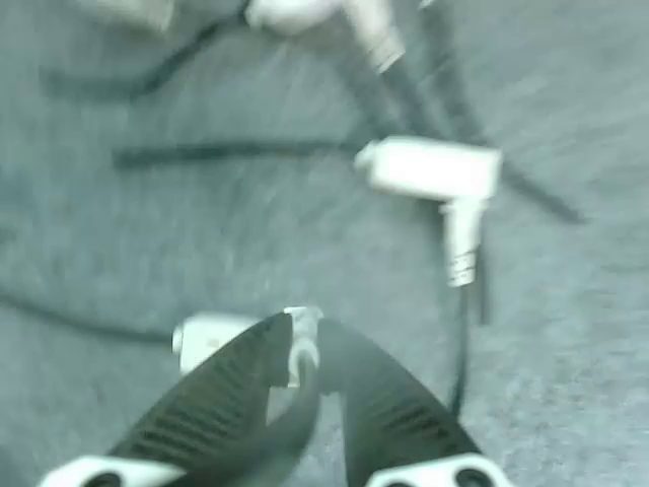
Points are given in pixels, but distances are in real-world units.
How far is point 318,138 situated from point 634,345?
178 mm

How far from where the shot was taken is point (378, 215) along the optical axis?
0.738 ft

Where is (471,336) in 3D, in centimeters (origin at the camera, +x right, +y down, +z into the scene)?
(6.5, 4.5, 22.2)

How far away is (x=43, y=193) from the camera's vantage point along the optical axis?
249mm

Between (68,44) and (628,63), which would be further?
(68,44)

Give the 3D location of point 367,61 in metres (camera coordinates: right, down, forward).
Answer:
(0.015, -0.089, 0.224)

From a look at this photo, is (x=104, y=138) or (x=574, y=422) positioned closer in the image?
(x=574, y=422)

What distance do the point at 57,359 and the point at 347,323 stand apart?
0.533 ft

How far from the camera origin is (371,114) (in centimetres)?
22.4

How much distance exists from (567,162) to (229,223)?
0.545 ft

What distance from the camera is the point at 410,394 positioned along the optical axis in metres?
0.098

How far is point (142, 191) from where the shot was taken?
0.242 metres

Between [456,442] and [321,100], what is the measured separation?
0.597 feet

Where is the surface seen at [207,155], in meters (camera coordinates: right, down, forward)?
(-0.067, -0.046, 0.236)

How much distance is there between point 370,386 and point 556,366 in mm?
153

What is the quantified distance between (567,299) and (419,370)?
77 mm

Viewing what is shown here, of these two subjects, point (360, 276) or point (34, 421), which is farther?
point (34, 421)

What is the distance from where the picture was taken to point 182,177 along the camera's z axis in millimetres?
238

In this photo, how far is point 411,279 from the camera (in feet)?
0.736

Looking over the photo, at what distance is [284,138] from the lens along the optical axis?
0.230m

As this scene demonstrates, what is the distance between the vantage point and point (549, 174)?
0.214 m
